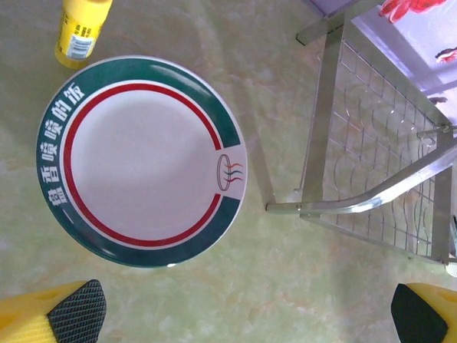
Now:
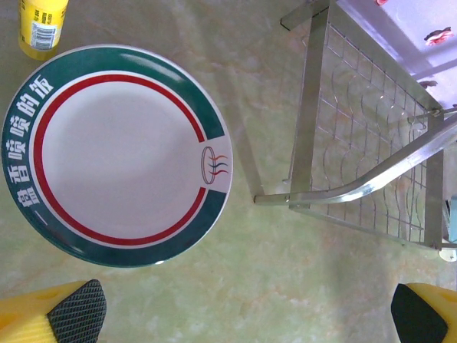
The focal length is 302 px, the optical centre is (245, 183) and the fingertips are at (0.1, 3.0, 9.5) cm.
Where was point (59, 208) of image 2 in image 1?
[84, 208]
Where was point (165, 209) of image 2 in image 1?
[181, 214]
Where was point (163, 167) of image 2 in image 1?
[181, 173]
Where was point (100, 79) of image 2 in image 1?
[126, 87]
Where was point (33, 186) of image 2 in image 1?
[62, 186]
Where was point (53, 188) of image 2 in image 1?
[79, 189]
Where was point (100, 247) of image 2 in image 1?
[120, 247]
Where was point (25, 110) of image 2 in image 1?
[59, 114]
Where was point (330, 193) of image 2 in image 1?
[341, 204]
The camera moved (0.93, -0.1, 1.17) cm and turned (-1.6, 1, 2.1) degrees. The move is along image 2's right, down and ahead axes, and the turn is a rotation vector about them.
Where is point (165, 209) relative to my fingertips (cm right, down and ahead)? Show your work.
Match in image 1: (181, 214)
Lens distortion: small
With the camera's turn undone = (181, 214) rotated by (1.6, -1, -2.1) degrees = (177, 208)
Parallax in x = 177 - 165 = 12 px
Pixels from centre = 177 - 245 = -68 px
Depth = (focal length * move right - pixels from centre * move ahead) / parallax = (302 * 0.93 - (-68) * 1.17) / 12 = (280.86 - (-79.56)) / 12 = 360.42 / 12 = 30.0 cm
Right of the camera = (x - centre x) * depth / focal length = (165 - 245) * 30.0 / 302 = -7.9 cm
Down from the camera = (y - centre y) * depth / focal length = (209 - 183) * 30.0 / 302 = 2.6 cm
Offset = (right, down, depth) - fingertips = (-7.9, 2.6, 30.0) - (0.1, 3.0, 9.5) = (-8.0, -0.4, 20.5) cm
Between the fingers? no
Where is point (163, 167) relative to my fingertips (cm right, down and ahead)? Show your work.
Match in image 1: (181, 173)
Lens distortion: small
With the camera's turn undone = (181, 173) rotated by (1.6, -1, -2.1) degrees = (175, 167)
Parallax in x = 175 - 163 = 12 px
Pixels from centre = 175 - 245 = -70 px
Depth = (focal length * move right - pixels from centre * move ahead) / parallax = (302 * 0.93 - (-70) * 1.17) / 12 = (280.86 - (-81.9)) / 12 = 362.76 / 12 = 30.2 cm
Right of the camera = (x - centre x) * depth / focal length = (163 - 245) * 30.2 / 302 = -8.2 cm
Down from the camera = (y - centre y) * depth / focal length = (167 - 183) * 30.2 / 302 = -1.6 cm
Offset = (right, down, depth) - fingertips = (-8.2, -1.6, 30.2) - (0.1, 3.0, 9.5) = (-8.3, -4.6, 20.7) cm
Between the fingers? no
